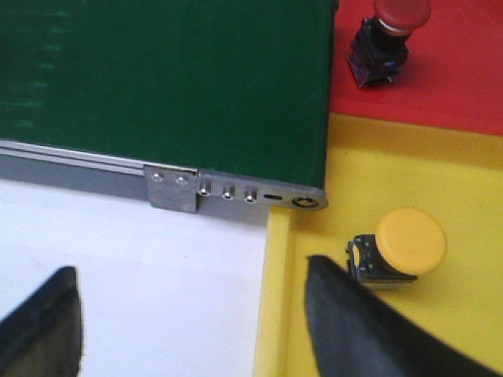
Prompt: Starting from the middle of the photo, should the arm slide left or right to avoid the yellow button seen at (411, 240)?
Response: left

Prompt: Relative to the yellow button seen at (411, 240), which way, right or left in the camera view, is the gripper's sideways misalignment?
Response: left

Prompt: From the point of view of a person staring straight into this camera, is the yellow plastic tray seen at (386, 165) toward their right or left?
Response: left

